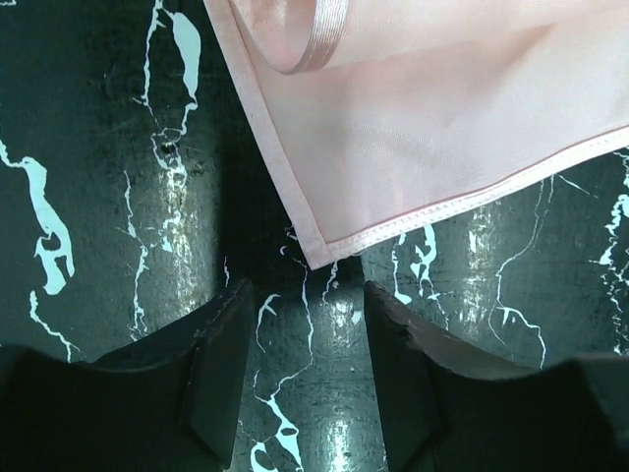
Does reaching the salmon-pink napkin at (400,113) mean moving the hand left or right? right
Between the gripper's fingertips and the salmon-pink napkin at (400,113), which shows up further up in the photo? the salmon-pink napkin at (400,113)
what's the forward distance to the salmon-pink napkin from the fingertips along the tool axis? 4.7 cm
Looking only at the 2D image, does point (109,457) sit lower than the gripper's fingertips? yes
